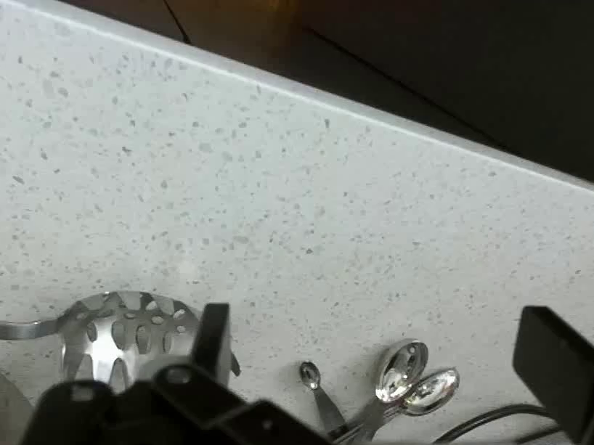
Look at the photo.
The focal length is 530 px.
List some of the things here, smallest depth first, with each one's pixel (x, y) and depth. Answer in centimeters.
silver measuring spoon: [401, 366], 35.6 cm
silver measuring spoon: [332, 421], 37.1 cm
black cable: [479, 420], 42.3 cm

